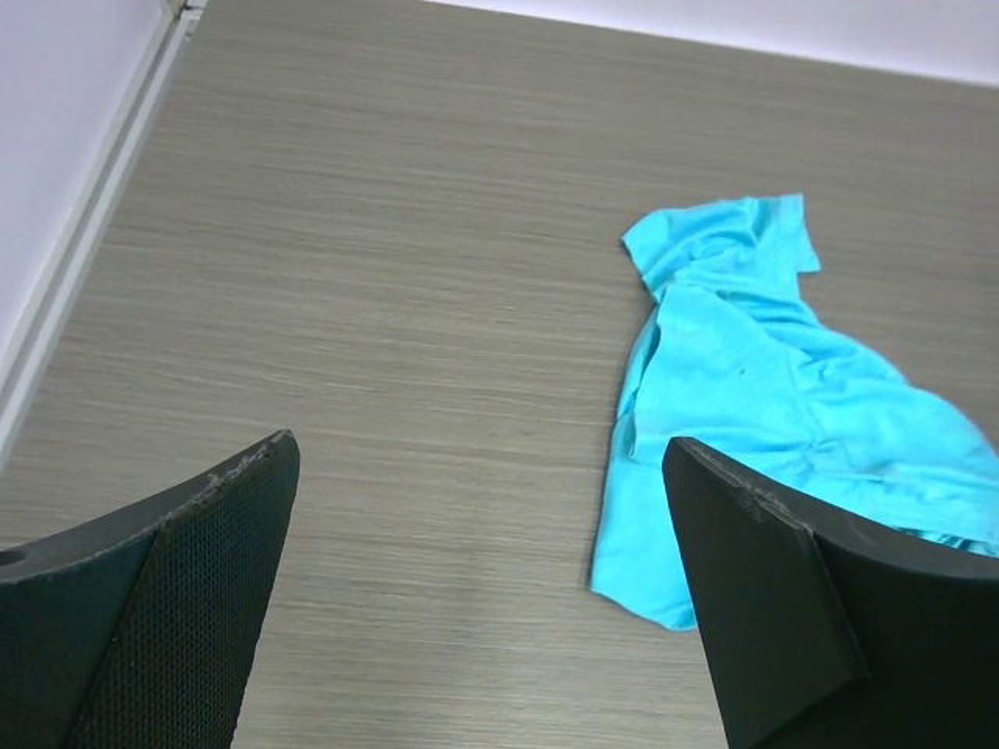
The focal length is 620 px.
1. how far from the turquoise cloth located at <737, 367> are the gripper tips right now
About 0.357 m
